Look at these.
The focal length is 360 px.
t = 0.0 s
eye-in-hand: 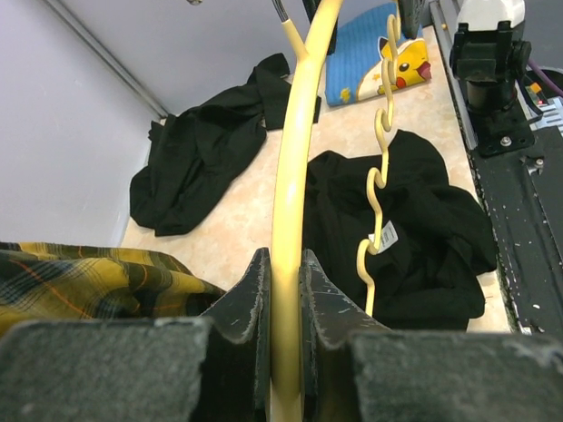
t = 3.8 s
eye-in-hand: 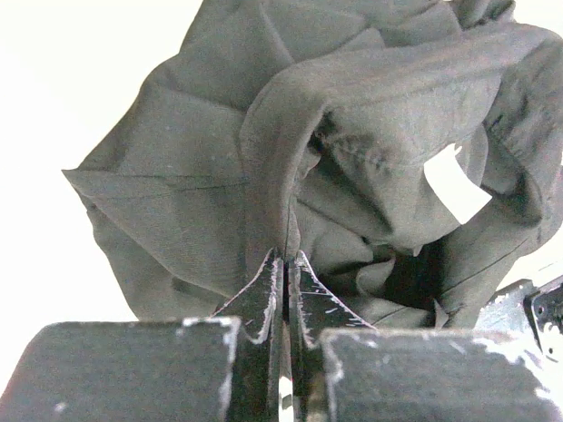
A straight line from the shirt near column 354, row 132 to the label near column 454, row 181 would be 6.0 centimetres long.
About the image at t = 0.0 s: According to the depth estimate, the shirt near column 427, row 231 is 42.3 centimetres from the camera.
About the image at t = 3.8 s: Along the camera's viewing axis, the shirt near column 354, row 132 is 15.4 centimetres out.
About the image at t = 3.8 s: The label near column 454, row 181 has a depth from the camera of 17.3 centimetres.
